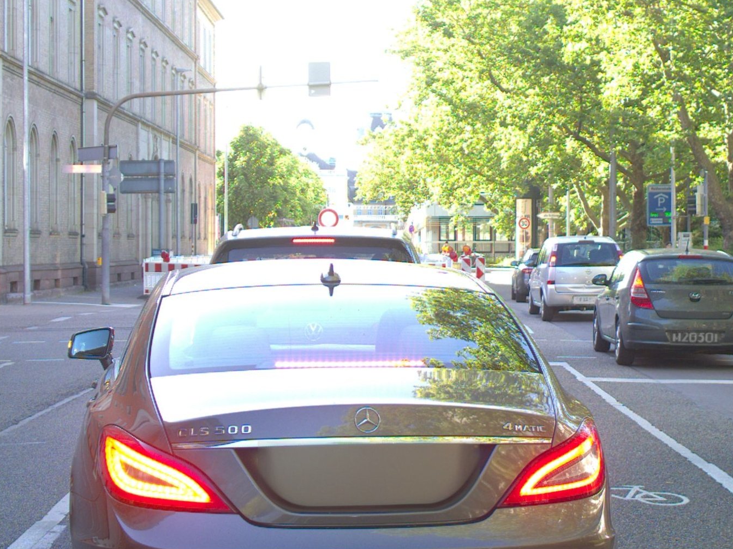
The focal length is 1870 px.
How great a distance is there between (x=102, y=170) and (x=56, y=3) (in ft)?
17.0

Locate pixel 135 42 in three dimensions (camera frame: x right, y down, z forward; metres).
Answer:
(-7.75, -7.71, 62.77)

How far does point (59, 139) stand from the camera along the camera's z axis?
50297 mm

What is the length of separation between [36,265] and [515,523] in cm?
4220

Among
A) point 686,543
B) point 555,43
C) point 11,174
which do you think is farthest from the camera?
point 555,43

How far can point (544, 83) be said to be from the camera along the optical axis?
6834cm

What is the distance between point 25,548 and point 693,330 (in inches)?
562

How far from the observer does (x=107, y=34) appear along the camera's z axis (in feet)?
186

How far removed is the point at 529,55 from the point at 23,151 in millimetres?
28952

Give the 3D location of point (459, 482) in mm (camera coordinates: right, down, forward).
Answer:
(287, 636, 5743)

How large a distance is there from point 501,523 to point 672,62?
4757 centimetres

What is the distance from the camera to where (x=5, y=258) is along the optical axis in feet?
146

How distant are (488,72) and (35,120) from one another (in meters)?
31.9

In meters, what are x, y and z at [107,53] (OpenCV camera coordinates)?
(-7.85, -6.66, 56.79)

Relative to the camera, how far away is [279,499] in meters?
5.68

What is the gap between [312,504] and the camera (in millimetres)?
5685

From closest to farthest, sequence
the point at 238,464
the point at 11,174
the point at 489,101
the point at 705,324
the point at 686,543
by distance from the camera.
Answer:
1. the point at 238,464
2. the point at 686,543
3. the point at 705,324
4. the point at 11,174
5. the point at 489,101

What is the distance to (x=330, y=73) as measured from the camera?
157 ft

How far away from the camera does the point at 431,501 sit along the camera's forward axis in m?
5.73

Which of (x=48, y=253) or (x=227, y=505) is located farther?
(x=48, y=253)

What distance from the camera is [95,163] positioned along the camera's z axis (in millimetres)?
48110

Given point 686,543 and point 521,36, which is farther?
point 521,36

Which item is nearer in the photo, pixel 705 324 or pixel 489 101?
pixel 705 324
